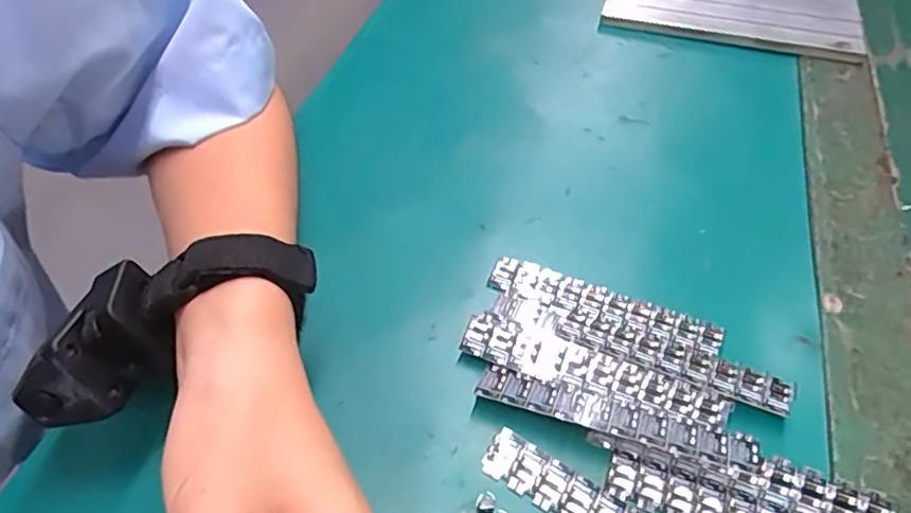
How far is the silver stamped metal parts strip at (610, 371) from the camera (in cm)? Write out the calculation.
Edge pixels: (465, 327), (726, 422)
Physical size: about 11.9 cm
Size in the image = sqrt((726 - 465)^2 + (422 - 327)^2) = 278 px
Focal length: about 630 px
Depth = focal length * physical size / size in the image = 630 * 11.9 / 278 = 27.0 cm
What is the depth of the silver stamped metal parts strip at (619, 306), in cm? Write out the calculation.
Edge pixels: (491, 269), (724, 338)
Physical size: about 11.4 cm
Size in the image = sqrt((724 - 491)^2 + (338 - 269)^2) = 243 px
Depth = focal length * physical size / size in the image = 630 * 11.4 / 243 = 29.6 cm
